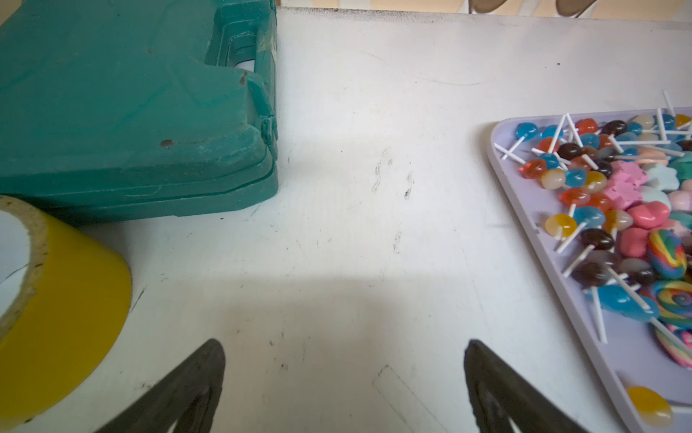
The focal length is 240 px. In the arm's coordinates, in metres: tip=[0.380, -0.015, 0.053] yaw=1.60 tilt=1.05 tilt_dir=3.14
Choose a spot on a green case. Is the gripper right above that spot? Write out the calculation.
Green case: pixel (131, 112)
Going straight down, the gripper lands at: (340, 361)
Offset right in the image ≈ -0.119 m
Offset up in the image ≈ 0.107 m
Image right, in the arm's axes = (cos(yaw), sin(yaw)) = (cos(1.60), sin(1.60)) = (-0.029, 1.000)
Image up, in the arm's axes = (-sin(yaw), cos(yaw)) = (-1.000, -0.029)
Move = offset right × image right + offset up × image up = -0.119 × (-0.029, 1.000) + 0.107 × (-1.000, -0.029) = (-0.104, -0.122) m
New position = tip + move = (0.380, -0.015) + (-0.104, -0.122) = (0.276, -0.137) m
Distance to move = √((-0.104)² + (-0.122)²) = 0.160 m
Lined up (within 0.02 m)? 0.160 ≥ 0.02, so no
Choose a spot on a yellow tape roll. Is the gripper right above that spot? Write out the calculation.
Yellow tape roll: pixel (67, 300)
Going straight down, the gripper lands at: (340, 361)
Offset right in the image ≈ -0.122 m
Offset up in the image ≈ 0.020 m
Image right, in the arm's axes = (cos(yaw), sin(yaw)) = (cos(1.60), sin(1.60)) = (-0.029, 1.000)
Image up, in the arm's axes = (-sin(yaw), cos(yaw)) = (-1.000, -0.029)
Move = offset right × image right + offset up × image up = -0.122 × (-0.029, 1.000) + 0.020 × (-1.000, -0.029) = (-0.016, -0.123) m
New position = tip + move = (0.380, -0.015) + (-0.016, -0.123) = (0.364, -0.138) m
Distance to move = √((-0.016)² + (-0.123)²) = 0.124 m
Lined up (within 0.02 m)? 0.124 ≥ 0.02, so no
